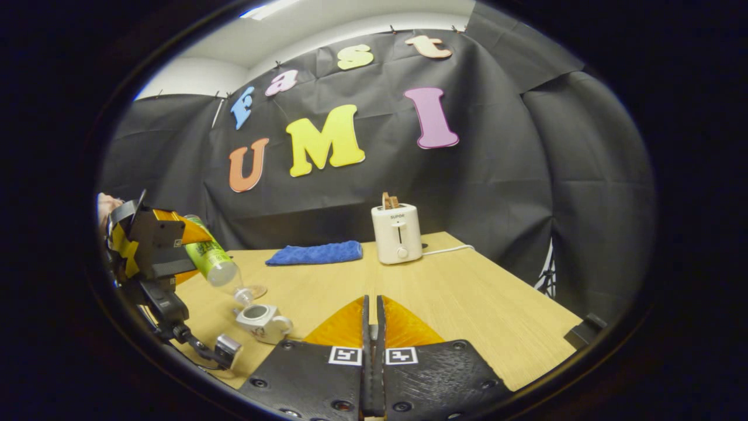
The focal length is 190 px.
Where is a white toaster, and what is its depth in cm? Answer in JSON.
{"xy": [395, 221], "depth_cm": 47.2}
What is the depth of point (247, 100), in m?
0.789
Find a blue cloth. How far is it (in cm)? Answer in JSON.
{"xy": [339, 252], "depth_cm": 61.3}
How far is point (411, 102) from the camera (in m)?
0.599
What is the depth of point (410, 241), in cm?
48.0
